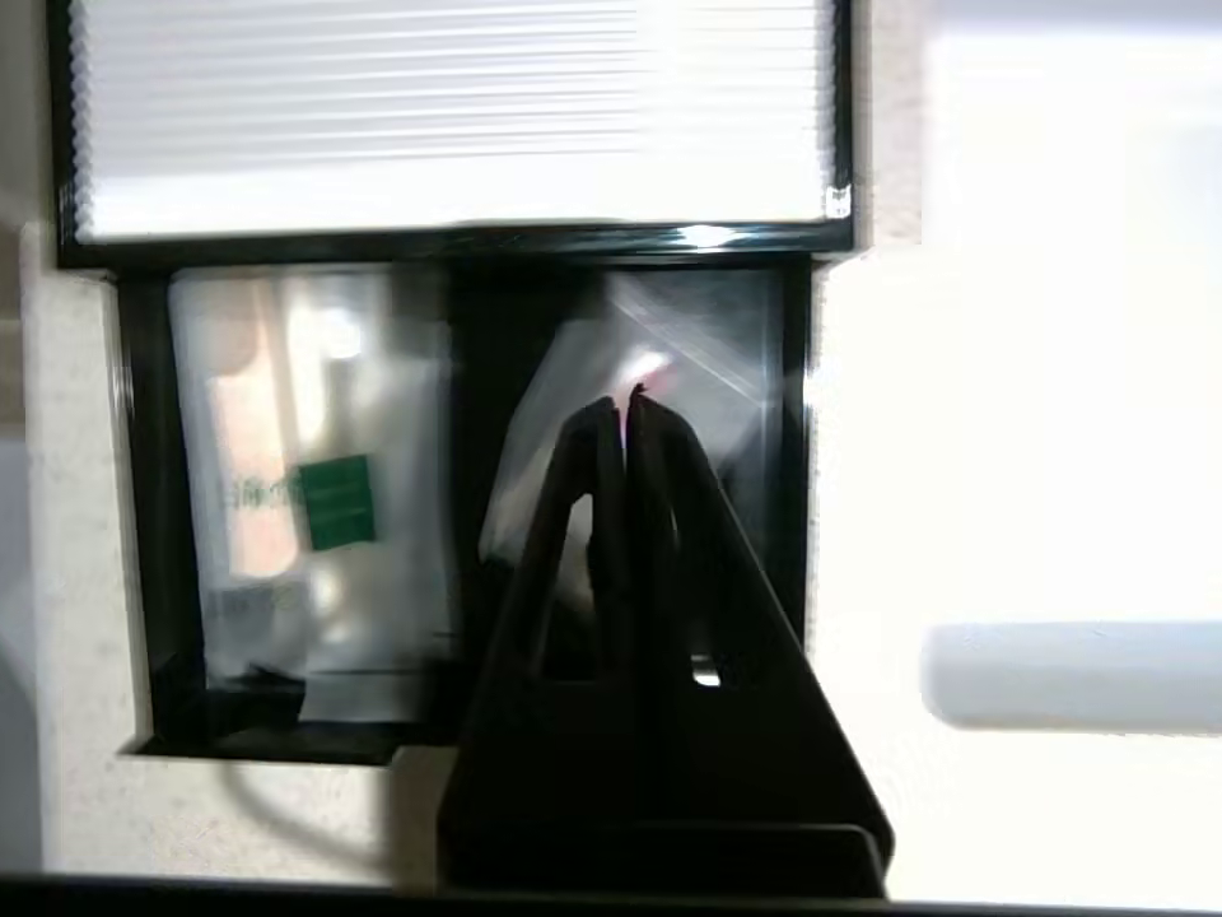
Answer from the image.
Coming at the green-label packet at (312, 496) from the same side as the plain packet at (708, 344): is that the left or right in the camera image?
right
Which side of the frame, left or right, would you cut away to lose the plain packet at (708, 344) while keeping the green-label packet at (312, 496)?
right
